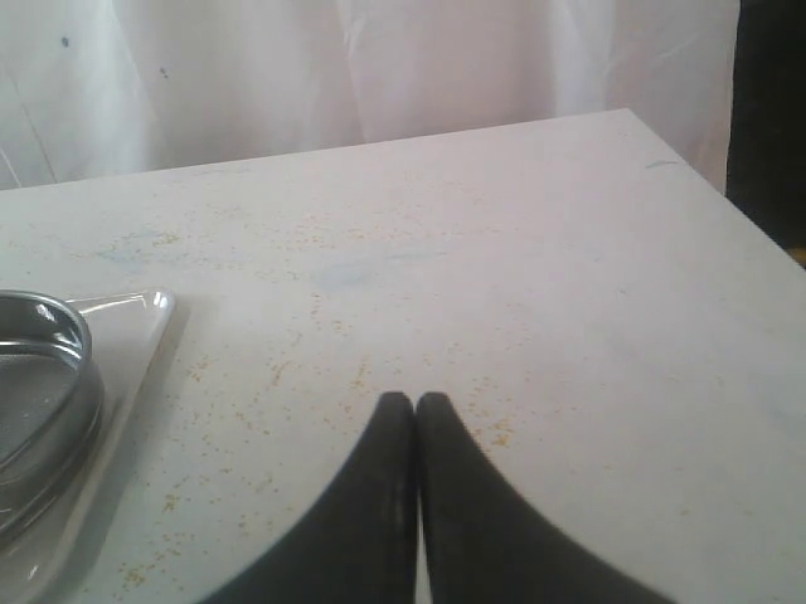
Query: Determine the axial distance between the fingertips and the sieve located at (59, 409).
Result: About 15.7 centimetres
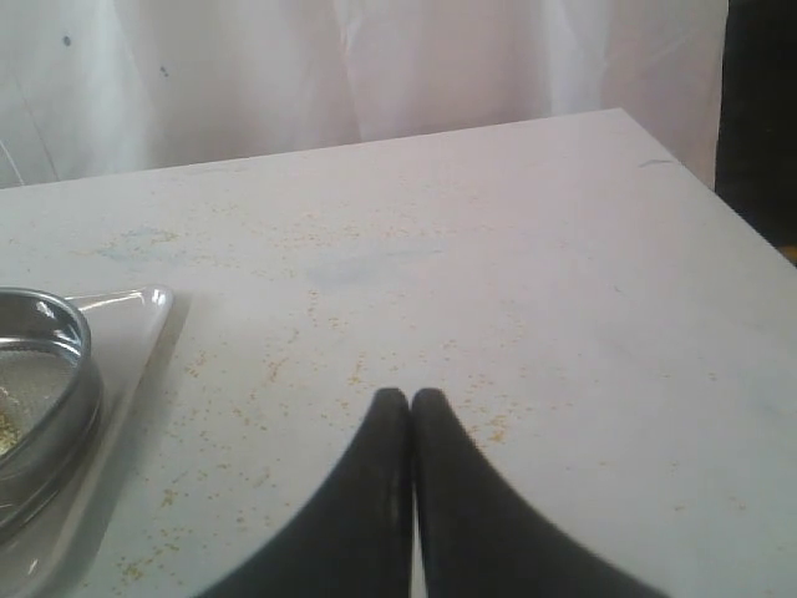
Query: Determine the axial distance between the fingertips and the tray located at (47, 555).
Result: About 12.8 centimetres
